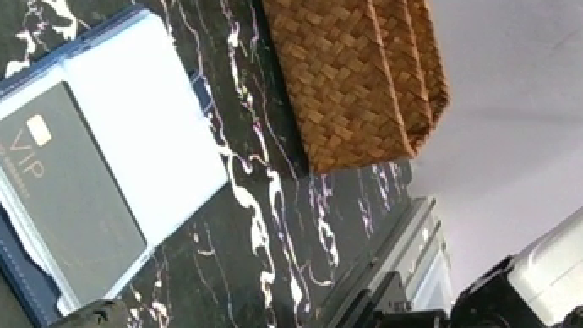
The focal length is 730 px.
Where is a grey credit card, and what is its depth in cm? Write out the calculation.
Location: (39, 139)
Endpoints: (22, 106), (119, 278)
Size in pixels = sqrt((119 - 22)^2 + (278 - 106)^2) = 197 px
True size: about 8.4 cm
Distance = focal length * true size / size in pixels = 730 * 8.4 / 197 = 31.1 cm
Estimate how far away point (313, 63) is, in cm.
51.4
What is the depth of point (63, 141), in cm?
30.1
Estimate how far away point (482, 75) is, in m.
0.802
